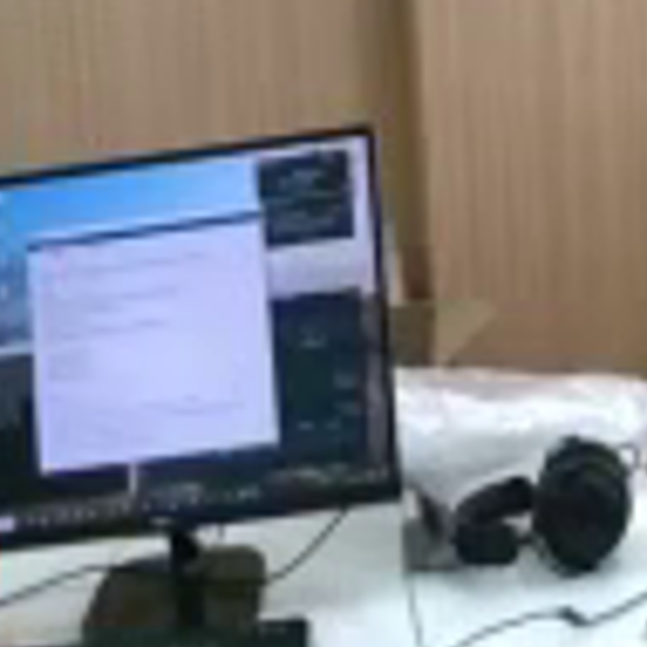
(1) What depth does the camera see the monitor at (160, 343) at (meters)?
Solution: around 1.09 m
(2) Which of pixel (609, 166) and pixel (37, 391) is at the front, depth-wise?
Solution: pixel (37, 391)
(3) Report the depth value at pixel (432, 180). [meters]
Solution: around 2.60 m
(4) Pixel (609, 78) is how far from the camera (meters)?
Solution: around 2.63 m
(5) Is pixel (643, 582) more in the foreground than pixel (371, 44)?
Solution: yes
(6) What's the distance between the monitor at (160, 343) and pixel (37, 391) (meters)?
Solution: around 0.15 m
